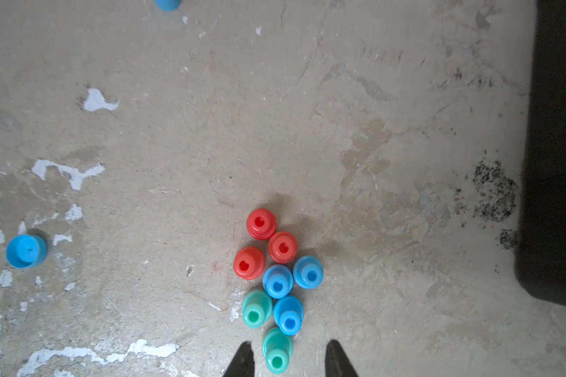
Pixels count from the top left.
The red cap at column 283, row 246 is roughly 2.3 centimetres across.
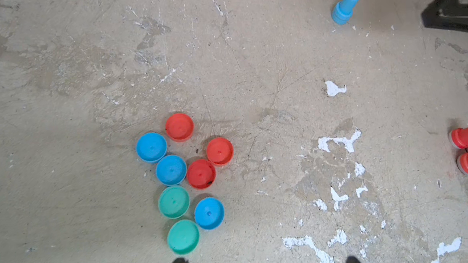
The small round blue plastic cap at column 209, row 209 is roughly 2.6 centimetres across.
